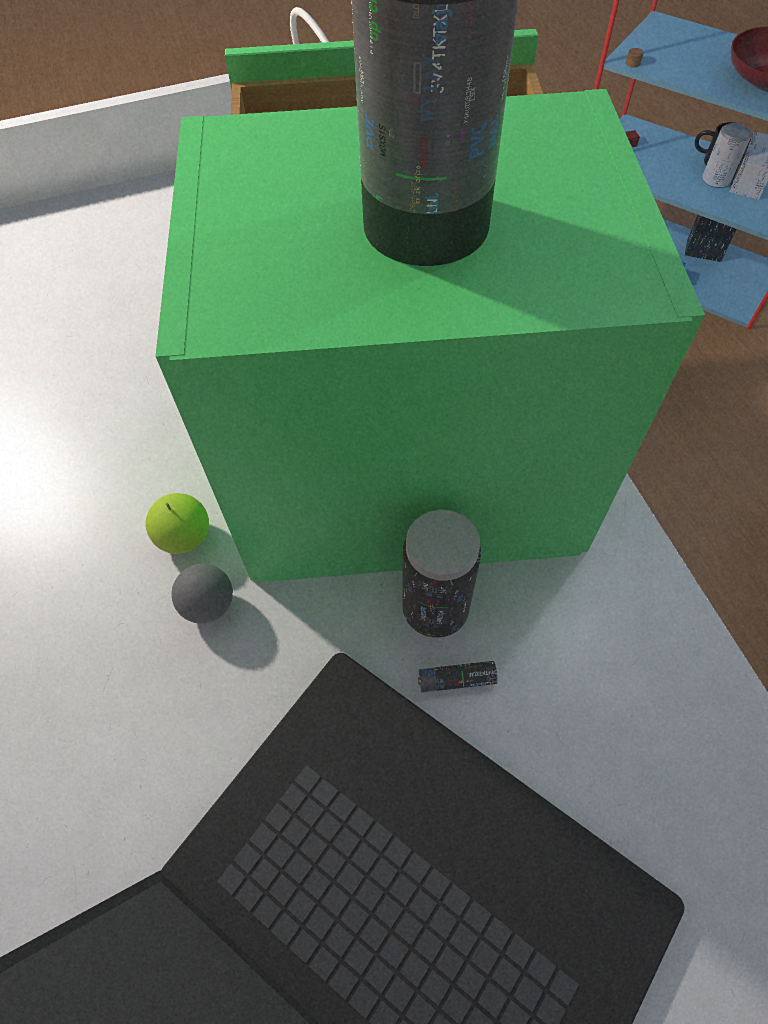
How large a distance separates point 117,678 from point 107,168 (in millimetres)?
761

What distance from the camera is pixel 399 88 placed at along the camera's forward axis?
377mm

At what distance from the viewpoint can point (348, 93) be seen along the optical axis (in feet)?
2.234

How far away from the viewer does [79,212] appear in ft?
3.324

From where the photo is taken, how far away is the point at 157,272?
946 mm

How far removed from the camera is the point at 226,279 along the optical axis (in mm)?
470

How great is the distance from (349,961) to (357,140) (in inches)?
24.64

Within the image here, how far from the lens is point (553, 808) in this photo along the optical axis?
587 millimetres

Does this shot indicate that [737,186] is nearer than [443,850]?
No

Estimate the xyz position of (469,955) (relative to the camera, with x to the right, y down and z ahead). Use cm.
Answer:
(6.5, 33.6, 53.6)

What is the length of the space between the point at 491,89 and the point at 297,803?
1.750 feet

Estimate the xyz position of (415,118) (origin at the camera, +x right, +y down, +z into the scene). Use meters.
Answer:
(0.017, -0.215, 0.388)

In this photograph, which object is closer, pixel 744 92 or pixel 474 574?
pixel 474 574

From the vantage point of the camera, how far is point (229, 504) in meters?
0.581

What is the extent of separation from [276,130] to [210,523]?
379mm

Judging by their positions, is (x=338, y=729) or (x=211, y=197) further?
(x=338, y=729)

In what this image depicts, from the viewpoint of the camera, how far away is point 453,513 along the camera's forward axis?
23.02 inches
